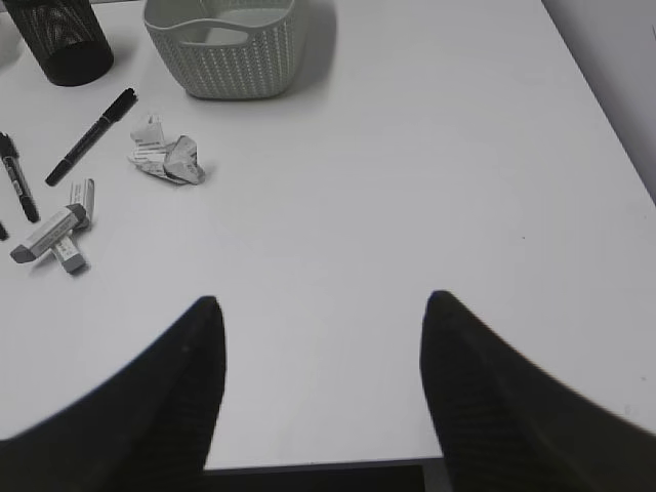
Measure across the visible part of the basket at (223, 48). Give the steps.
Real size ≈ 14.2 cm
Edges: (157, 49), (302, 49)
Size in pixels = 302 − 157 = 145 px
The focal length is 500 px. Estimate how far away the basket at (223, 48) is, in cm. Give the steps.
Depth = focal length × real size / size in pixels = 500 × 14.2 / 145 = 49.0 cm
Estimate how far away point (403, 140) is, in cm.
48.2
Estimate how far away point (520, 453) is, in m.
0.068
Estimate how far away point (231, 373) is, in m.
0.354
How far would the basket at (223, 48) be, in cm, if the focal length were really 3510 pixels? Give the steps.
Depth = focal length × real size / size in pixels = 3510 × 14.2 / 145 = 343.7 cm
